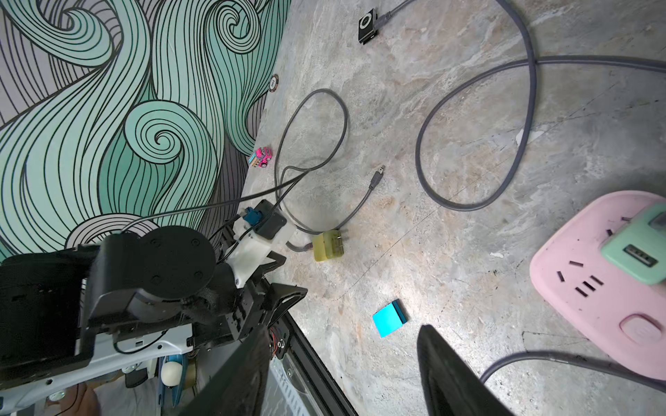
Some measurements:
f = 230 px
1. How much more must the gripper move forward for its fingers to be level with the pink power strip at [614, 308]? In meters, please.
Estimated 0.054 meters.
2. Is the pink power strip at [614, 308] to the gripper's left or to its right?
I'm going with right.
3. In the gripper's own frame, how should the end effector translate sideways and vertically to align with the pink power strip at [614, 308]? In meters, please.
The gripper should go 0.190 meters to the right and 0.044 meters down.
